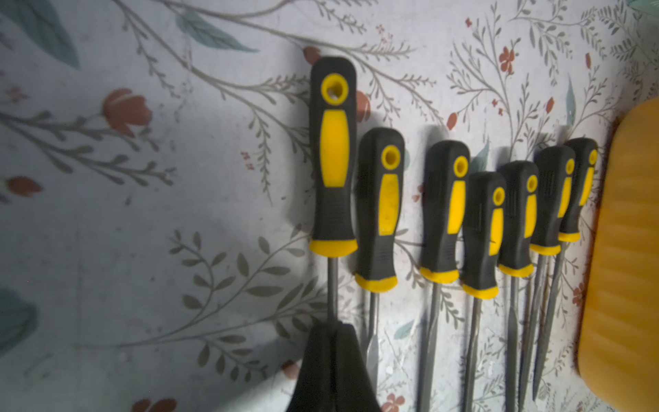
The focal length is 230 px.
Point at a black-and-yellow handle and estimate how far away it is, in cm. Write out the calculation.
Position in the image: (447, 158)
Opposite edges: (436, 282), (449, 140)
Size in pixels = sqrt((449 - 436)**2 + (282 - 140)**2) = 143 px
Physical size ~ 6.0 cm
Depth = focal length * physical size / size in pixels = 230 * 6.0 / 143 = 9.7 cm
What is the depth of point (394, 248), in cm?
10.7
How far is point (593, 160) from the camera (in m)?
0.138
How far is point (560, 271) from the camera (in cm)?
15.3
